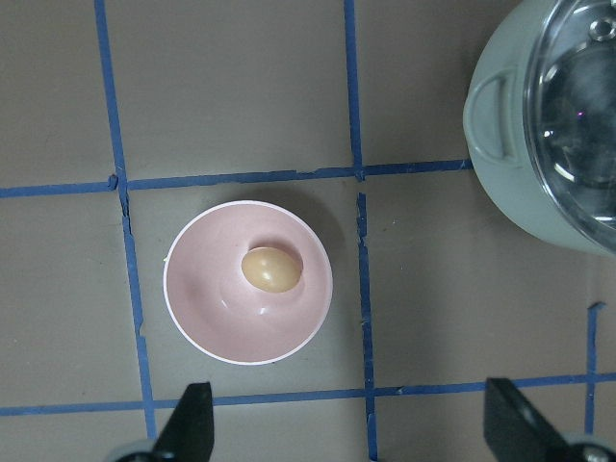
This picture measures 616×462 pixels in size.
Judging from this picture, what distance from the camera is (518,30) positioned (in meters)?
0.330

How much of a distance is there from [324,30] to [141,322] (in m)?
0.348

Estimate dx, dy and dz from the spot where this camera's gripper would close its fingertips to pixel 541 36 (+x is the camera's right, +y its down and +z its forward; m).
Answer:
(0.143, -0.190, 0.140)

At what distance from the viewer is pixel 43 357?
0.472 m

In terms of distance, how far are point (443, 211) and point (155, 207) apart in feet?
0.954

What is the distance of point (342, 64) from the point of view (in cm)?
43.1

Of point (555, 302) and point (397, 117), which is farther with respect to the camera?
point (555, 302)

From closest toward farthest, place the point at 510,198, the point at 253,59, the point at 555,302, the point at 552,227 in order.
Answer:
the point at 552,227, the point at 510,198, the point at 253,59, the point at 555,302

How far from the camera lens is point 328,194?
45.0 centimetres

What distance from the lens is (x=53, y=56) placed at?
0.428 metres

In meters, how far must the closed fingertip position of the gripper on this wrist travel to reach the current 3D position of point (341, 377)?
0.333

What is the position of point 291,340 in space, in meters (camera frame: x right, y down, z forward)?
(-0.018, 0.099, 0.413)

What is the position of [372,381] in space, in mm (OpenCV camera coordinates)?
(66, 160, 479)

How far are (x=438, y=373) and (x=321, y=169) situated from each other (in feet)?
0.820

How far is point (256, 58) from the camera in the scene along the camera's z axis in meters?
0.430

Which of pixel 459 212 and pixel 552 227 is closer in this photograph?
pixel 552 227

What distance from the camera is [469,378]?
478 mm

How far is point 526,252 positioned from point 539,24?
0.768 ft

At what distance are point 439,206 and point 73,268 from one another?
0.379 meters

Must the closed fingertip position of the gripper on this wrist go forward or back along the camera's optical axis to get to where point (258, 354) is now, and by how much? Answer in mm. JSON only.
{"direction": "forward", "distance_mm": 251}

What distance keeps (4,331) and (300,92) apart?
1.299 ft

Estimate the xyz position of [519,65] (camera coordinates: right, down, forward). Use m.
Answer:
(0.147, -0.117, 0.313)

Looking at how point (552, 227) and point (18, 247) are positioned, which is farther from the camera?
point (18, 247)

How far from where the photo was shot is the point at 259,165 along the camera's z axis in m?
0.445

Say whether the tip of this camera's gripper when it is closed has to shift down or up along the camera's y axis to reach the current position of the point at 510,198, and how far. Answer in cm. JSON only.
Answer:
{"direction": "up", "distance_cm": 8.6}

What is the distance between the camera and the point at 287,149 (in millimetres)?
443

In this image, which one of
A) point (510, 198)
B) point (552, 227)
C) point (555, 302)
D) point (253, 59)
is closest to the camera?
point (552, 227)
